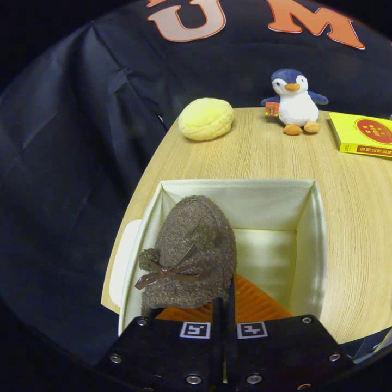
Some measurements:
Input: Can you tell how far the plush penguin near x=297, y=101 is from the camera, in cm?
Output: approx. 36.6 cm
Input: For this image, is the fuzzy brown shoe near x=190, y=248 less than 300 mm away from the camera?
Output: yes
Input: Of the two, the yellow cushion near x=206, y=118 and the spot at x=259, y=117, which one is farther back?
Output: the spot at x=259, y=117
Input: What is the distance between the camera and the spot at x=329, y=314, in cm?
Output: approx. 17.5 cm
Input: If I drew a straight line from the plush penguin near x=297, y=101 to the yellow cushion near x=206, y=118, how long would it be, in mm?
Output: approx. 260 mm
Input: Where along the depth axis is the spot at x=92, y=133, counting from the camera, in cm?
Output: approx. 70.9 cm
